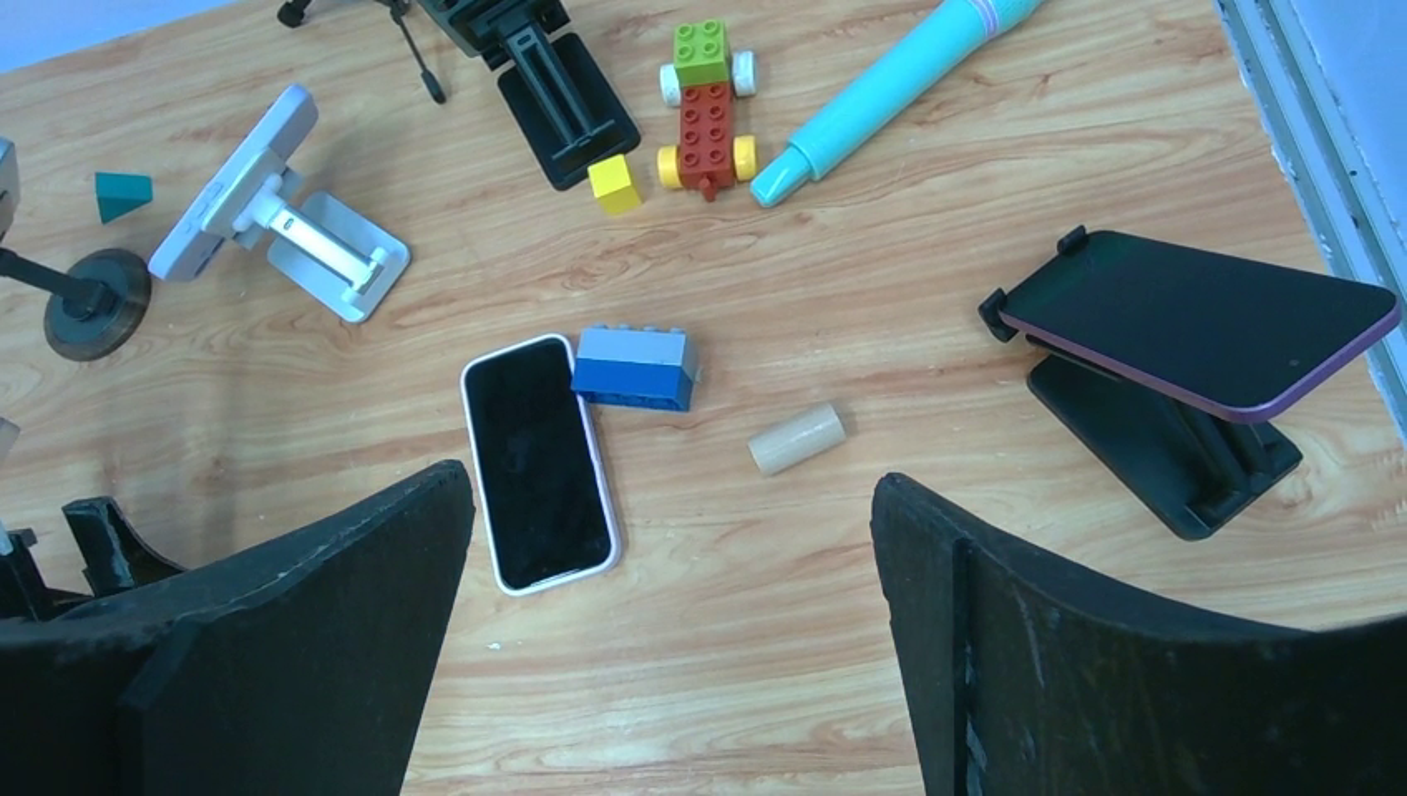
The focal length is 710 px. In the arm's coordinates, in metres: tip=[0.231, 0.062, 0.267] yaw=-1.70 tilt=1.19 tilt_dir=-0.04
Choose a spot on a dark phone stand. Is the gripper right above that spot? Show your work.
Dark phone stand: at (1198, 463)
Spot straight below the gripper: (787, 562)
Error right in the picture ~ 0.206 m
Error up in the picture ~ 0.044 m
Picture right, in the arm's axes = (cos(yaw), sin(yaw)) = (cos(-1.70), sin(-1.70)) = (-0.129, -0.992)
Picture up, in the arm's axes = (-sin(yaw), cos(yaw)) = (0.992, -0.129)
Move = error right * picture right + error up * picture up = 0.206 * (-0.129, -0.992) + 0.044 * (0.992, -0.129) = (0.017, -0.210) m
New position = tip + move = (0.231, 0.062) + (0.017, -0.210) = (0.248, -0.148) m
Distance to move = sqrt(0.017**2 + (-0.210)**2) = 0.211 m
Lined up (within 0.02 m)? 0.211 >= 0.02, so no
